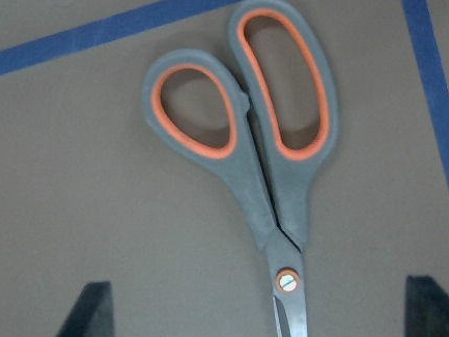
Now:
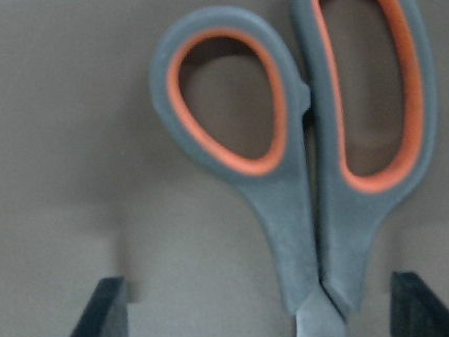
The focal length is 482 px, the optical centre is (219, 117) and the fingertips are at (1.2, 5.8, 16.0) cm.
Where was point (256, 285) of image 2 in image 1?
[237, 235]
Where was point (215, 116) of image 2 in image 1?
[189, 123]
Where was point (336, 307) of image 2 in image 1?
[293, 242]
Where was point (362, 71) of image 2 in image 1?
[284, 77]
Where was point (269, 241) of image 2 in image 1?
[237, 202]
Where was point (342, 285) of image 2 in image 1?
[293, 226]
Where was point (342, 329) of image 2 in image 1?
[299, 257]
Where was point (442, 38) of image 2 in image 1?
[336, 47]
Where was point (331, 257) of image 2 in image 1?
[281, 208]
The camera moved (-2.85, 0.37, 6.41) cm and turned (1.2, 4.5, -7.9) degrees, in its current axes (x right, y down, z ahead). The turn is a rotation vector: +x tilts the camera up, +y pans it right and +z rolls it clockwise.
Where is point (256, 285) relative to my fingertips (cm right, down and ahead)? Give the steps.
Match in image 1: (237, 235)
Lens distortion: small
Without the rotation = (237, 235) rotated by (-1.2, -4.5, 7.9) degrees = (182, 245)
Parallax in x = 182 − 256 = -74 px
Pixels from centre = 182 − 219 = -37 px
Depth = (focal length × move right − pixels from centre × move ahead) / parallax = (482 × (-2.85) − (-37) × 6.41) / (-74) = (-1373.7 − (-237.17)) / (-74) = -1136.53 / (-74) = 15.4 cm
Right of the camera = (x − centre x) × depth / focal length = (256 − 219) × 15.4 / 482 = 1.2 cm
Down from the camera = (y − centre y) × depth / focal length = (285 − 117) × 15.4 / 482 = 5.4 cm
From the fingertips = (right, down, depth) − fingertips = (1.2, 5.4, 15.4) − (1.2, 5.8, 16.0) = (0.0, -0.4, -0.6) cm
If I closed now, would that point be between the fingertips? yes
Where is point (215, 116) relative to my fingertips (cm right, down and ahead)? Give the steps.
Match in image 1: (189, 123)
Lens distortion: small
Without the rotation = (189, 123) rotated by (-1.2, -4.5, 7.9) degrees = (150, 126)
Parallax in x = 150 − 215 = -65 px
Pixels from centre = 150 − 219 = -69 px
Depth = (focal length × move right − pixels from centre × move ahead) / parallax = (482 × (-2.85) − (-69) × 6.41) / (-65) = (-1373.7 − (-442.29)) / (-65) = -931.41 / (-65) = 14.3 cm
Right of the camera = (x − centre x) × depth / focal length = (215 − 219) × 14.3 / 482 = -0.1 cm
Down from the camera = (y − centre y) × depth / focal length = (116 − 117) × 14.3 / 482 = 0.0 cm
From the fingertips = (right, down, depth) − fingertips = (-0.1, 0.0, 14.3) − (1.2, 5.8, 16.0) = (-1.3, -5.8, -1.7) cm
If I closed now, would that point be between the fingertips? no
